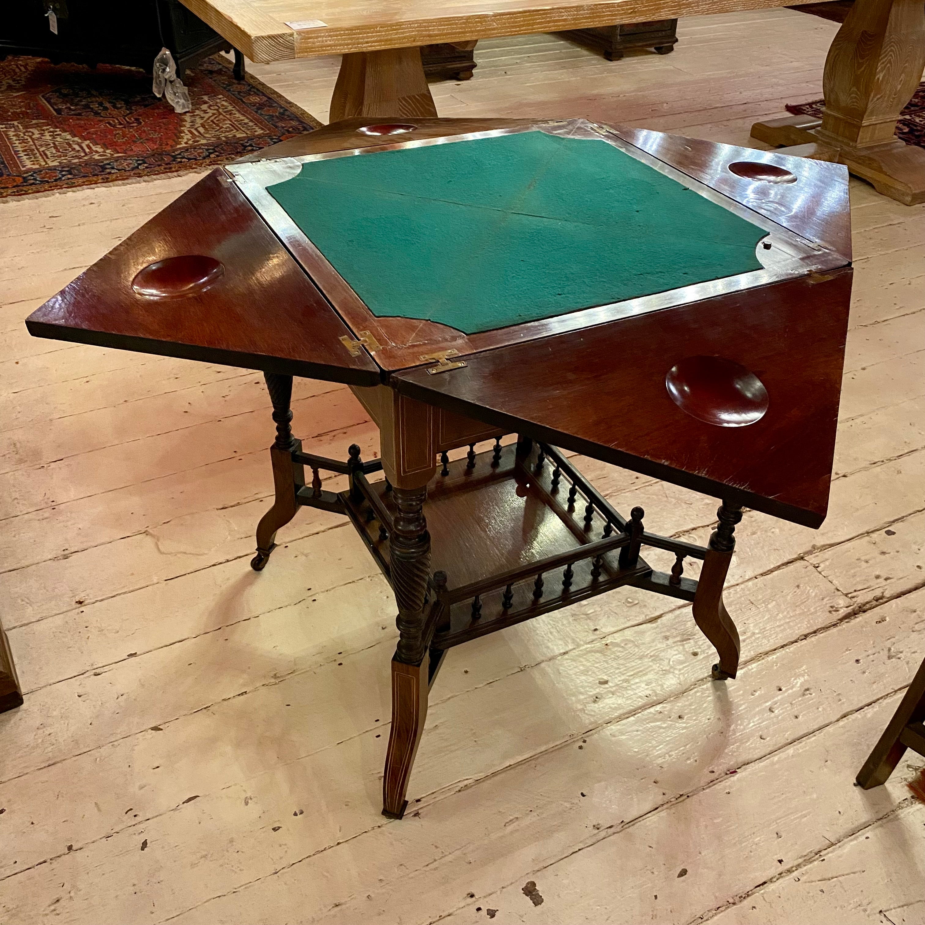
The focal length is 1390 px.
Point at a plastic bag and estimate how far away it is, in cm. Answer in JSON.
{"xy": [170, 82], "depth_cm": 325.5}
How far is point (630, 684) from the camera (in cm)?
165.4
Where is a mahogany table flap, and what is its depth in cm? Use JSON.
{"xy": [641, 408], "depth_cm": 120.1}
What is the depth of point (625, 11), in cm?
216.2
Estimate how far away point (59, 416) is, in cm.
206.3
